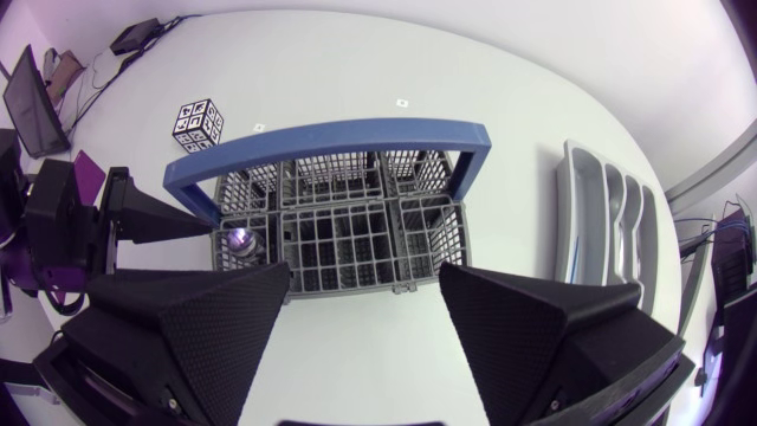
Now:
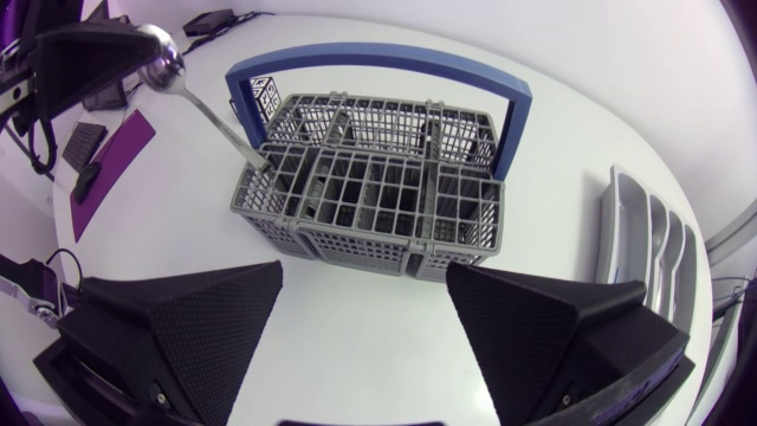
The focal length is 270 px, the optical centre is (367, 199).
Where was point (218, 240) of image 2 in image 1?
hidden
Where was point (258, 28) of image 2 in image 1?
[188, 35]
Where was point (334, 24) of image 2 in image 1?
[264, 18]
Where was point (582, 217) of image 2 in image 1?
[538, 193]
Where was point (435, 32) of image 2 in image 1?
[371, 13]
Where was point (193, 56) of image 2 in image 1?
[125, 78]
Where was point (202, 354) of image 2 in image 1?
on the gripper
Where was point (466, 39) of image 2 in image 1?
[404, 17]
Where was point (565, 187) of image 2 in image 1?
[520, 166]
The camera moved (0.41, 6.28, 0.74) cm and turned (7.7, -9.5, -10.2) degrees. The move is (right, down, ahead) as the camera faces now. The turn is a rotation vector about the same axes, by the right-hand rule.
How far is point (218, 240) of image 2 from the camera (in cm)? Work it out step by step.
Same point in image 1: hidden, so can't triangulate
Depth by eye ≈ 32.3 cm
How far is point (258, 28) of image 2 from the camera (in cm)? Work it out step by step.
Same point in image 1: (188, 35)
Lens distortion: too large to triangulate
Depth by eye ≈ 66.8 cm
